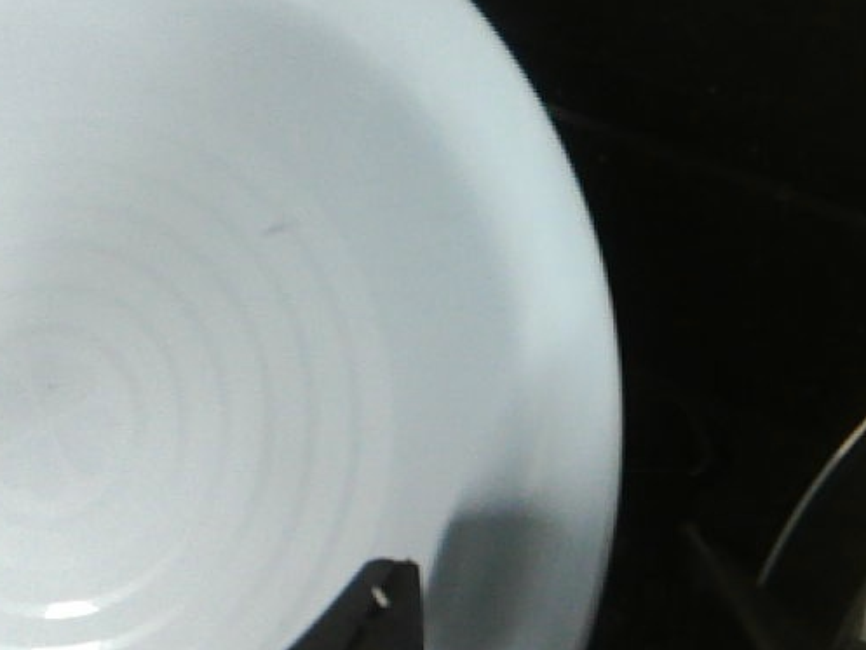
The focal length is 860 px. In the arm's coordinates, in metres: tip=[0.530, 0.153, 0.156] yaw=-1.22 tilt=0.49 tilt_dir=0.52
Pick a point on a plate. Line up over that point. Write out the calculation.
Plate: at (295, 337)
Where the gripper would land: (549, 617)
Gap right in the image ≈ -0.041 m
Gap up in the image ≈ 0.043 m
Image right, in the arm's axes = (cos(yaw), sin(yaw)) = (cos(-1.22), sin(-1.22)) = (0.344, -0.939)
Image up, in the arm's axes = (-sin(yaw), cos(yaw)) = (0.939, 0.344)
Move = gap right · image right + gap up · image up = -0.041 · (0.344, -0.939) + 0.043 · (0.939, 0.344) = (0.026, 0.053) m
Target = tip + move = (0.530, 0.153) + (0.026, 0.053) = (0.556, 0.206) m
Distance to move = √(0.026² + 0.053²) = 0.059 m
Lined up already (within 0.02 m)? 0.059 ≥ 0.02, so no
